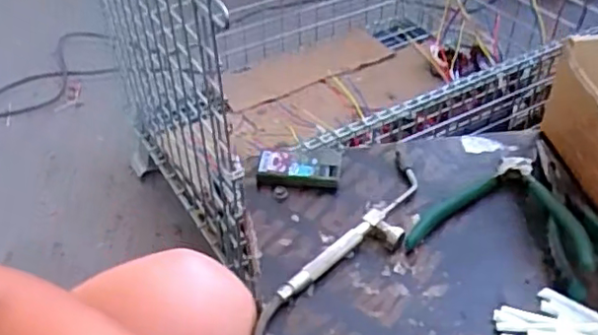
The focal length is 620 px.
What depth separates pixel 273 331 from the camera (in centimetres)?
40.1

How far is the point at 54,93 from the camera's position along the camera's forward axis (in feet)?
5.327

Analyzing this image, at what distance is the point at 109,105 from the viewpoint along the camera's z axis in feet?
5.429

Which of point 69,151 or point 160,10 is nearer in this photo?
point 160,10

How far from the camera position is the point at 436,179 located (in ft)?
1.664

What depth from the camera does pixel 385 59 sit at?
146.4cm

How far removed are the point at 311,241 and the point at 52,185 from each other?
1128mm

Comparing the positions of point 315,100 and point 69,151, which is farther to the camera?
point 69,151

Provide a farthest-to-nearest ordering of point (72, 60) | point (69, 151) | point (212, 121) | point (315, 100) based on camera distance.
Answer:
point (72, 60) > point (69, 151) > point (315, 100) > point (212, 121)

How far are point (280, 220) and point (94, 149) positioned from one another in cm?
109.3

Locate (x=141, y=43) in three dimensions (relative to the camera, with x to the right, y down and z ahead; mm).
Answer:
(-272, -214, 1066)

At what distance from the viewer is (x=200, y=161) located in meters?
0.999

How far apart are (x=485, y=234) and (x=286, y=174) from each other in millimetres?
162

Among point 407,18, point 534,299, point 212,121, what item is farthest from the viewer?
point 407,18

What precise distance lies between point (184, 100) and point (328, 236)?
0.534m

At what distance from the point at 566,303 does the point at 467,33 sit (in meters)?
1.111

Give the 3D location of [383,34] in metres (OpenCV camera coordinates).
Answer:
(0.223, -0.350, 1.625)

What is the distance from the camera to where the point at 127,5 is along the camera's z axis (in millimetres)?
1063

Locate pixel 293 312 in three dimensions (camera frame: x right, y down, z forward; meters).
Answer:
(-0.004, 0.097, 0.412)

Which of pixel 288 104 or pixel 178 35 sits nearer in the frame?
pixel 178 35

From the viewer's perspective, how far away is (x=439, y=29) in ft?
4.986

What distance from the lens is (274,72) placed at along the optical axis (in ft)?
4.796

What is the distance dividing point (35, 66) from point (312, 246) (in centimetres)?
164.3
